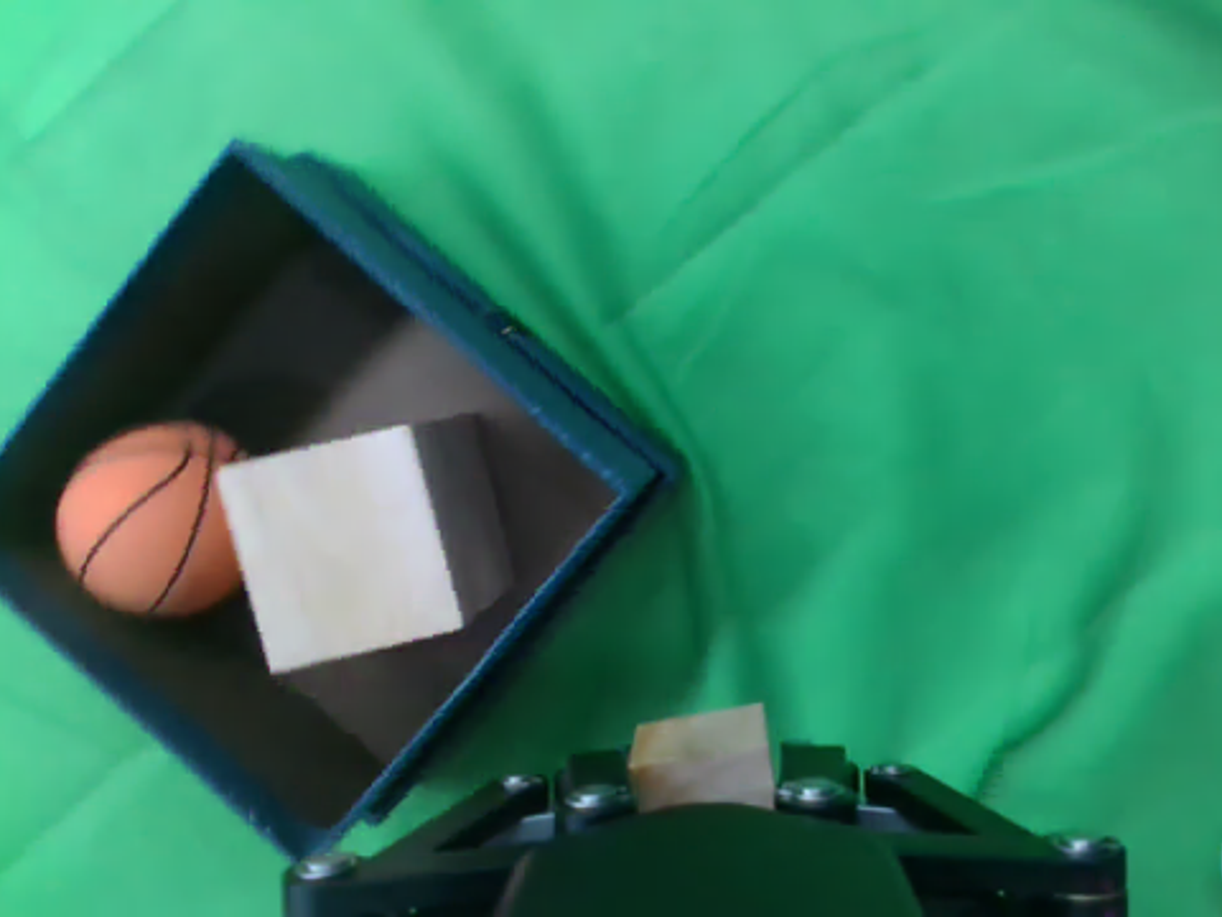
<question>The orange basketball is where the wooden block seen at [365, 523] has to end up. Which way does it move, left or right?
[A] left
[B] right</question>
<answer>[A] left</answer>
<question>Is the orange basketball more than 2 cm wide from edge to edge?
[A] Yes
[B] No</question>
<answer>[A] Yes</answer>
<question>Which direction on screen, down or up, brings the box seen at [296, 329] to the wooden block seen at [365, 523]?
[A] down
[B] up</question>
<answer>[A] down</answer>
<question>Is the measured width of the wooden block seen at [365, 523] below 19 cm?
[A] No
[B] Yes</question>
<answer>[B] Yes</answer>
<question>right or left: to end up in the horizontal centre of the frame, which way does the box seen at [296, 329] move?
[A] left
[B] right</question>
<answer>[B] right</answer>
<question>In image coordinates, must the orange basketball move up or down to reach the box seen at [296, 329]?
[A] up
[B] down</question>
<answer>[A] up</answer>
